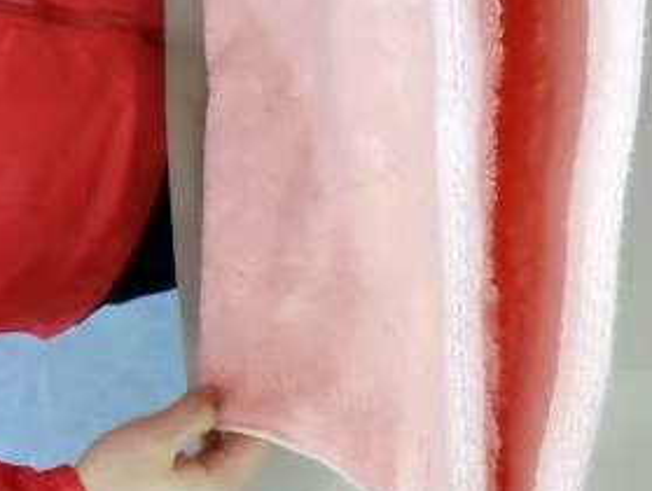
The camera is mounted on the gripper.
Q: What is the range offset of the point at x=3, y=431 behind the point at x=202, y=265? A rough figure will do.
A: The depth of the point at x=3, y=431 exceeds that of the point at x=202, y=265 by 49 inches.
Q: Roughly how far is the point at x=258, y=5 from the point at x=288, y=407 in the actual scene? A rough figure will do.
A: Measured point to point, the point at x=258, y=5 and the point at x=288, y=407 are 10 inches apart.
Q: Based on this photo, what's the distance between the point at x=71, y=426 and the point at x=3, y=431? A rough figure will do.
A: Between the point at x=71, y=426 and the point at x=3, y=431, the distance is 8 inches.
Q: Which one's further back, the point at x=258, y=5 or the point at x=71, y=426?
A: Of the two, the point at x=258, y=5 and the point at x=71, y=426, the farther is the point at x=71, y=426.
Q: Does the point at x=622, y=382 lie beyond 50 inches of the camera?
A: No
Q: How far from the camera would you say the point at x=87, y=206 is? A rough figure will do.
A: The point at x=87, y=206 lies at roughly 21 inches from the camera.
